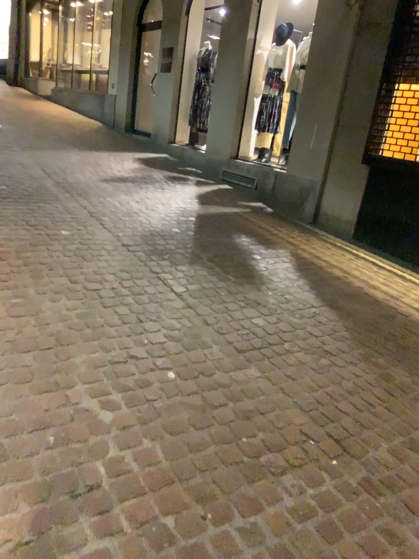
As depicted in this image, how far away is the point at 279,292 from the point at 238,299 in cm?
41

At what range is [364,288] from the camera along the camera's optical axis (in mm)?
3873

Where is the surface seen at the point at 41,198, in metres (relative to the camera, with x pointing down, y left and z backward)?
(-0.72, 1.61, -4.48)

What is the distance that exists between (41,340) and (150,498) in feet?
3.46

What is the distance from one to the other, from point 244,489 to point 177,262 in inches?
85.6

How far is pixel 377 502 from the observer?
177 centimetres

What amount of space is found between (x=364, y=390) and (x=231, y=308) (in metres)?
1.00

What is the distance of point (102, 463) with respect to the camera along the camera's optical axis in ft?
5.51

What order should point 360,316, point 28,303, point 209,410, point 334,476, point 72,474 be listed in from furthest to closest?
point 360,316
point 28,303
point 209,410
point 334,476
point 72,474

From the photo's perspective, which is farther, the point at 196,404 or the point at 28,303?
the point at 28,303

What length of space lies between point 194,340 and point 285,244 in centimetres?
225

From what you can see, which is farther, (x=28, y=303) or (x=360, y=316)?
(x=360, y=316)

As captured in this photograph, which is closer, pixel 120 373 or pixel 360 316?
pixel 120 373

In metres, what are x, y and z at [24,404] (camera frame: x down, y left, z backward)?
(0.53, 0.74, -1.88)

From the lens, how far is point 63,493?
153 centimetres

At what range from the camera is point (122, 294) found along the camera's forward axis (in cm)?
294

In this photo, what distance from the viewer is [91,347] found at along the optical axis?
92.3 inches

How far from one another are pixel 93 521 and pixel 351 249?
4.08 m

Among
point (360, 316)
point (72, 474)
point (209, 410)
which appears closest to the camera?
point (72, 474)

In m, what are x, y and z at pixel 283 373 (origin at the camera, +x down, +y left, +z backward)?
(0.53, -0.40, -2.46)

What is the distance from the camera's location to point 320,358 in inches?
106

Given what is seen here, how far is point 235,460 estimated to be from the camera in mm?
1815

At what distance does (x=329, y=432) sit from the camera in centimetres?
209
